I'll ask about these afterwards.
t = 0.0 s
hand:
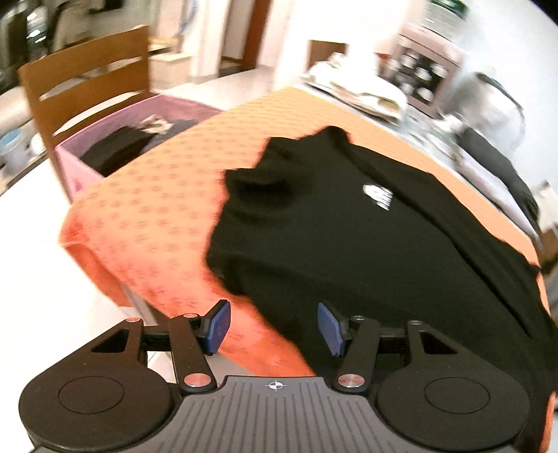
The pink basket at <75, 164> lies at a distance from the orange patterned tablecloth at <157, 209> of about 39 cm.
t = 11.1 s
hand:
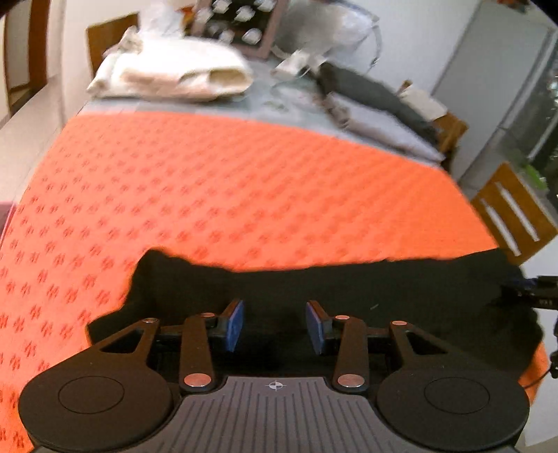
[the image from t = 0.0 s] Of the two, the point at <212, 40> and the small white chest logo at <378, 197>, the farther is the point at <212, 40>.
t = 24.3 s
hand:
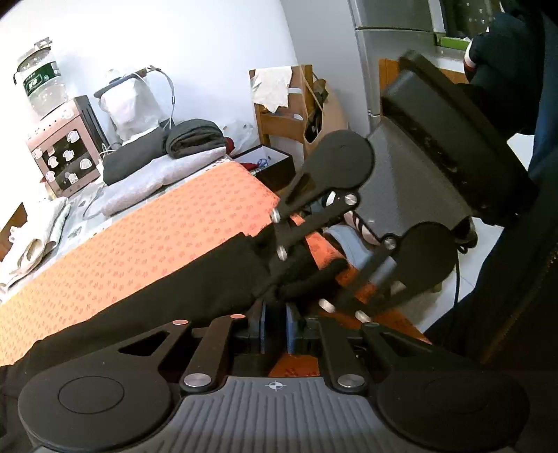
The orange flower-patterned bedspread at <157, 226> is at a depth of 43 cm.
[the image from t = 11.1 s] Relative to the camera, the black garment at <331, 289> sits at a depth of 20 cm.
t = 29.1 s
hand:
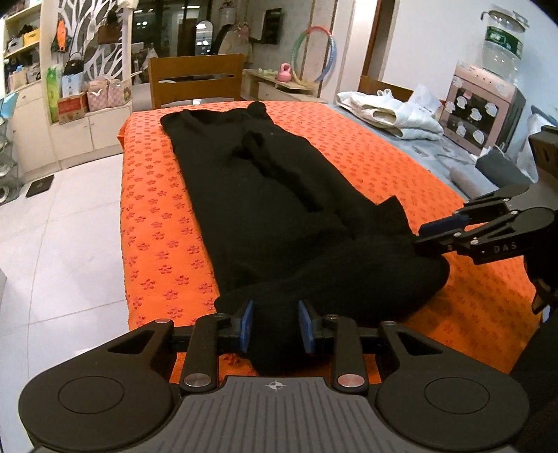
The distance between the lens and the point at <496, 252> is 15 cm.
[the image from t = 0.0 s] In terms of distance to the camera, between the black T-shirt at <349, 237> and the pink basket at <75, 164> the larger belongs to the pink basket.
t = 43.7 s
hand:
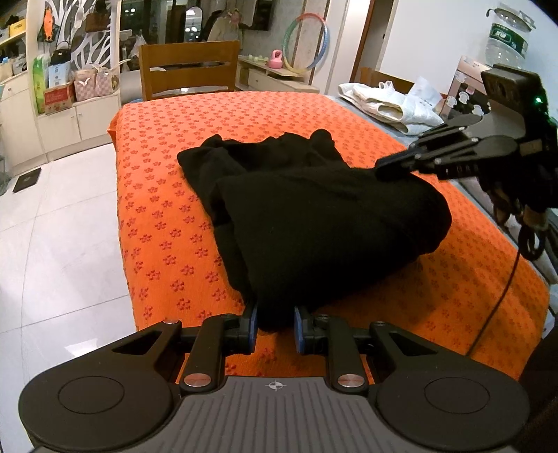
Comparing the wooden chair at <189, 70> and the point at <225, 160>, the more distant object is the wooden chair at <189, 70>.
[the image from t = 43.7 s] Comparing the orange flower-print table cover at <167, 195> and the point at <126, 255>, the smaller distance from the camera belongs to the point at <126, 255>.
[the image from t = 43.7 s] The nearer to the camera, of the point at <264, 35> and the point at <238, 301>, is the point at <238, 301>.
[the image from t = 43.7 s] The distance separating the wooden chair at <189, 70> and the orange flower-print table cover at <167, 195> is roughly 90 cm.
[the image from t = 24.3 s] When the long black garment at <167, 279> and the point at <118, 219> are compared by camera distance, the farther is the point at <118, 219>.
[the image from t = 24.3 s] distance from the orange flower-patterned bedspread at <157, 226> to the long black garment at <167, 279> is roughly 19 cm
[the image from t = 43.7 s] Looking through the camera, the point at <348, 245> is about 17 cm away.
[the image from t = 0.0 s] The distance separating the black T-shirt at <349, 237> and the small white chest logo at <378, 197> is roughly 11 cm.
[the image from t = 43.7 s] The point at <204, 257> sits 22 cm from the camera.
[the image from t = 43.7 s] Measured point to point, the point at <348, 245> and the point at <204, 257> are 12 cm apart.
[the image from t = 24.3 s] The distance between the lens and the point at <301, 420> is 4 cm.
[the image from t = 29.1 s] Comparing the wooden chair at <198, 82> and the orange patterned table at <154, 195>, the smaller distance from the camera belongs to the orange patterned table.
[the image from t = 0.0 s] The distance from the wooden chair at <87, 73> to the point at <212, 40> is 258 cm.
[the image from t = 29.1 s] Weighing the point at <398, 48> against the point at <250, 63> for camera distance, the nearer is the point at <398, 48>.
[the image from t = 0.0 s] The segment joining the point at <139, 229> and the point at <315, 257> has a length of 17 cm.
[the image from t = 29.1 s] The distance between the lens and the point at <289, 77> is 304 cm.
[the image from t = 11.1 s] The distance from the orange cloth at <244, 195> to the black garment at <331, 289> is 13 cm.
